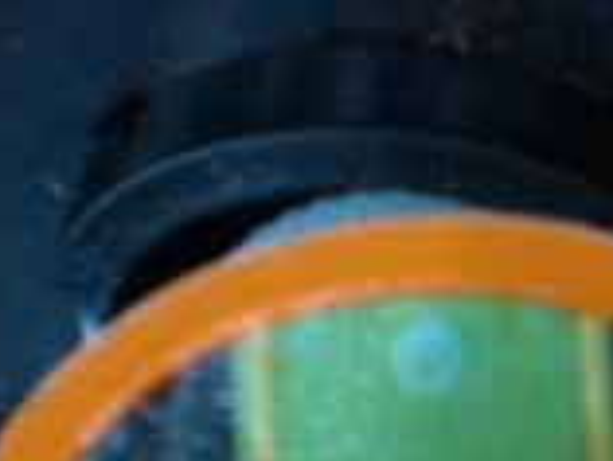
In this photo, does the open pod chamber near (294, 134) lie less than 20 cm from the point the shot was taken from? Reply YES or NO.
YES
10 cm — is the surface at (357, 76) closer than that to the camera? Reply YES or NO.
YES
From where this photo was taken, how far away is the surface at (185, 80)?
9.2 cm
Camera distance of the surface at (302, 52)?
8.7 cm
